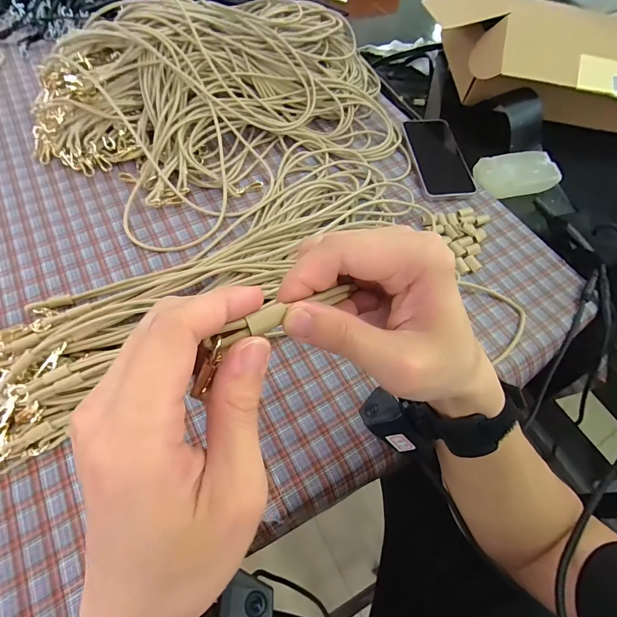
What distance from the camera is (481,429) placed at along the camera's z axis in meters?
0.23

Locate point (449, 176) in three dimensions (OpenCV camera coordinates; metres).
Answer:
(0.195, -0.183, 0.479)

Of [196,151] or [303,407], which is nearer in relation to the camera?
[303,407]

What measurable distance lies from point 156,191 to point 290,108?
236 mm

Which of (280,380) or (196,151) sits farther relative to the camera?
(196,151)

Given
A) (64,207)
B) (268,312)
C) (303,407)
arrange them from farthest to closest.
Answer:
(64,207) > (303,407) > (268,312)

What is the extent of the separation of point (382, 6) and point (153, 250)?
3.182ft

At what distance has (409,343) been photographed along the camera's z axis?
0.527ft

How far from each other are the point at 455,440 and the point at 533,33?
26.78 inches

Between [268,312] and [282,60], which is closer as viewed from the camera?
[268,312]

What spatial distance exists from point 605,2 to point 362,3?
0.55 meters

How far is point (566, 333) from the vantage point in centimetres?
37.8

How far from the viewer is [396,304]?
0.18m

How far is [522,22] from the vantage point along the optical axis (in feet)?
1.92

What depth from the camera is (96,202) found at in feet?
1.41

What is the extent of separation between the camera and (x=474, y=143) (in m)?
0.61

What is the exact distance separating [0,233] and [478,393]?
1.690 feet

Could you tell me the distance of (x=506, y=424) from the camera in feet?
0.76

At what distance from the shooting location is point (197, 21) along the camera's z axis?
1.518 feet

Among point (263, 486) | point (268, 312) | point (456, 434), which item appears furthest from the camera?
point (456, 434)

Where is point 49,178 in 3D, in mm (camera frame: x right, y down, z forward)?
(-334, -168, 446)

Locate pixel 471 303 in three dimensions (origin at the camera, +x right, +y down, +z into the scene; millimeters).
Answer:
(184, -6, 390)

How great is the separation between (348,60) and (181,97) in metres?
0.27
